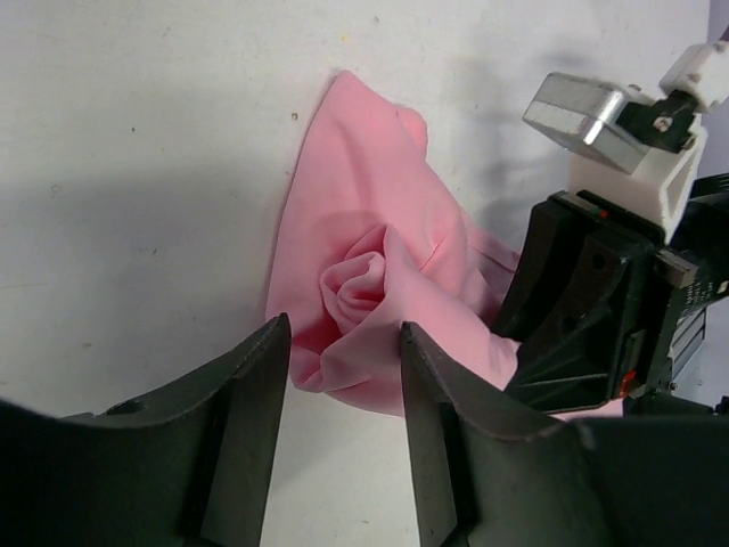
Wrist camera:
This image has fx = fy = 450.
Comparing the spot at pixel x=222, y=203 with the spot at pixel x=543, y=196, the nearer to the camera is the spot at pixel x=222, y=203.
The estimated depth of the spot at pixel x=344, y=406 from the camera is 0.216m.
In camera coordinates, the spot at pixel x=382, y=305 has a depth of 0.157m.
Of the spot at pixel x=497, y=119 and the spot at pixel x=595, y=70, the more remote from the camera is the spot at pixel x=595, y=70.
